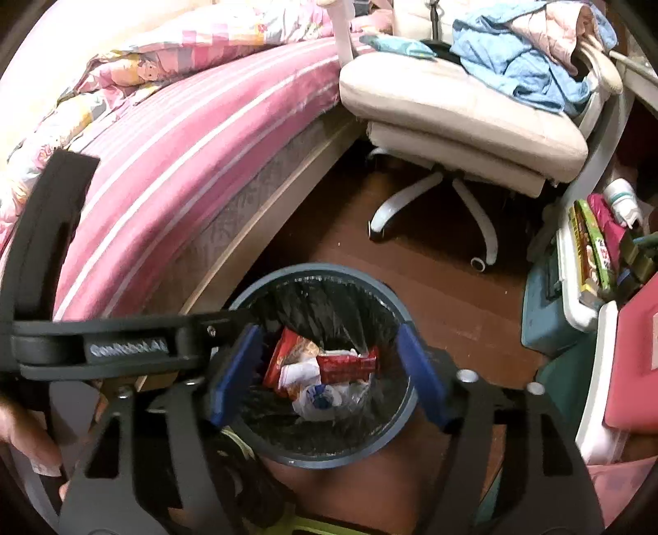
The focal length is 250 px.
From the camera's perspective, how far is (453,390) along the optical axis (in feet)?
0.227

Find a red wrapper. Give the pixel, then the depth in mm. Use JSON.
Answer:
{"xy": [348, 364], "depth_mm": 436}

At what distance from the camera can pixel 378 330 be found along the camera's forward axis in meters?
0.391

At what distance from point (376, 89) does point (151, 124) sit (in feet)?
1.283

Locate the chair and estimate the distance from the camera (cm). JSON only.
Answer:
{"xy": [461, 111], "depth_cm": 29.5}

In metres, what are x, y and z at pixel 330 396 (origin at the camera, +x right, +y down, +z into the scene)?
(0.000, 0.257, 0.448)

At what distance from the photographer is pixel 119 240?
25.8 centimetres

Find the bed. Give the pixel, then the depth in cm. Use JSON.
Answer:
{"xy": [173, 136], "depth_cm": 30.6}

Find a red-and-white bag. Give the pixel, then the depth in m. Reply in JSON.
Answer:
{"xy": [294, 350], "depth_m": 0.456}

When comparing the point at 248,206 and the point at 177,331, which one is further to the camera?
the point at 248,206

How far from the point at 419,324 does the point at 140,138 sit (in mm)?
716

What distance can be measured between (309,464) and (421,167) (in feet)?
3.270

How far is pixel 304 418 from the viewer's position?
41.5 centimetres

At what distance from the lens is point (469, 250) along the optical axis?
692 millimetres

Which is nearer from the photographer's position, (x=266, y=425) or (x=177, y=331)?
(x=177, y=331)

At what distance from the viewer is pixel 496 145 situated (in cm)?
30.1

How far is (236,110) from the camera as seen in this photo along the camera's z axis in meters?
0.368

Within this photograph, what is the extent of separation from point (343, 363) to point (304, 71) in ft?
2.008

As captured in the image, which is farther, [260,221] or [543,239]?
[543,239]

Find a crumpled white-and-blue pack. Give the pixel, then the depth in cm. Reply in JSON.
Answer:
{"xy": [319, 401], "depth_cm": 44.7}

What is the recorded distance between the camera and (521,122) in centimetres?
26.2

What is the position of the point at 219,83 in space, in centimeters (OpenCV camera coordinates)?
(-22.3, -36.4, 37.8)
